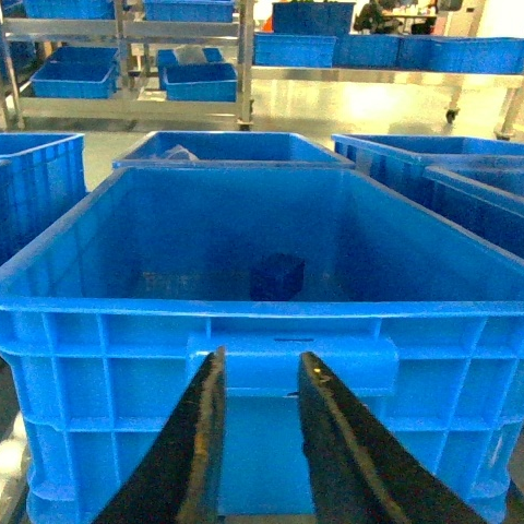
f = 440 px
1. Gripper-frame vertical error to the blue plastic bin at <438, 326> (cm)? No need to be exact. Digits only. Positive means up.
-7
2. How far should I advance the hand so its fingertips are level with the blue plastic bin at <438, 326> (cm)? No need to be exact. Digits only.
10
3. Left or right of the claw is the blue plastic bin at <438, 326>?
right
